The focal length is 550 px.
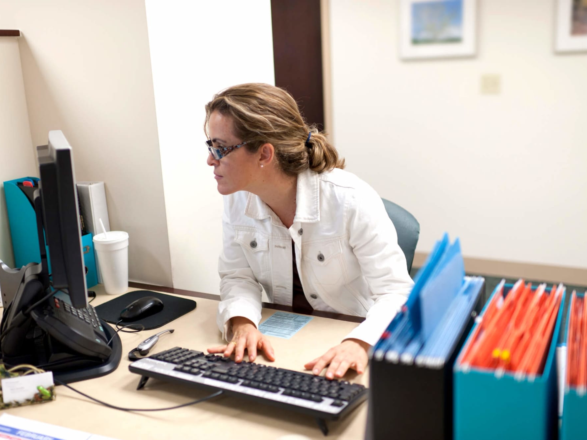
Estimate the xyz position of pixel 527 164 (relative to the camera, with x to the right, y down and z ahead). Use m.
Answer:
(1.40, -0.33, 3.30)

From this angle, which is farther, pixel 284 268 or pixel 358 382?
pixel 284 268

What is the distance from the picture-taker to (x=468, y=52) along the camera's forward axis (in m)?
3.26

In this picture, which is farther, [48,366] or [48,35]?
[48,35]

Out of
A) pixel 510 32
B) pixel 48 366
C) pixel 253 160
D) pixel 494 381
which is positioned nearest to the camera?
pixel 494 381

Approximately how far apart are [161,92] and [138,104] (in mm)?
87

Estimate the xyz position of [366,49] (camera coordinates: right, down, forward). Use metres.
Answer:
(0.47, -1.10, 3.52)

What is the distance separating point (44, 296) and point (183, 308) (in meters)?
0.41

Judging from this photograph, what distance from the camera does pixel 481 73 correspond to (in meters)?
3.29

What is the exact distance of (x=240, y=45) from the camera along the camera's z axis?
220cm

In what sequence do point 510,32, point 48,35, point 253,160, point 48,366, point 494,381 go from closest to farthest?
point 494,381 → point 48,366 → point 253,160 → point 48,35 → point 510,32

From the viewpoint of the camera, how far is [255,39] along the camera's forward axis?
7.57 ft

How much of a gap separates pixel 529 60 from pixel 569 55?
205 mm

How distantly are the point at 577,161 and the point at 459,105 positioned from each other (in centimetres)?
75

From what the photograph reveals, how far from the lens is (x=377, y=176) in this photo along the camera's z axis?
3.71m

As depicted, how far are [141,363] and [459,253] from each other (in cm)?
71

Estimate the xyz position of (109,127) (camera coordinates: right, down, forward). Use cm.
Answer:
(-62, -31, 183)

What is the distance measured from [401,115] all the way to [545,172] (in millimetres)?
926

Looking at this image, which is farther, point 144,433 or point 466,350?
point 144,433

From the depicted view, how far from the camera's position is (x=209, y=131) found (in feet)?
5.07

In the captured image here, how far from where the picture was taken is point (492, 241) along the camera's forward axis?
11.5 ft

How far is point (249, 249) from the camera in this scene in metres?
1.63

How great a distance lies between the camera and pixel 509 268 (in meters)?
3.53
